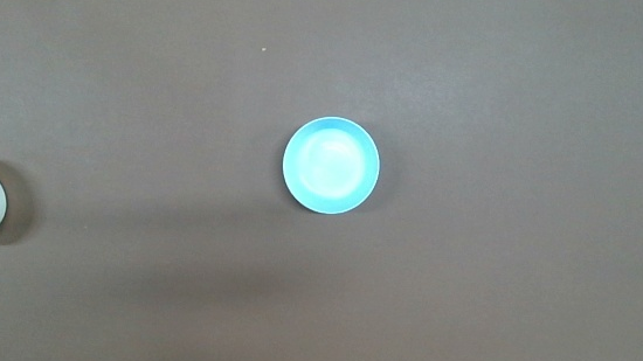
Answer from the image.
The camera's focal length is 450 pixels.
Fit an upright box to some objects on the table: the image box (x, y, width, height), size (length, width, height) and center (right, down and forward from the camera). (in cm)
1. light blue bowl: [283, 117, 97, 97], [12.0, 11.9, 2.3], [1.3, -1.9, 59.7] cm

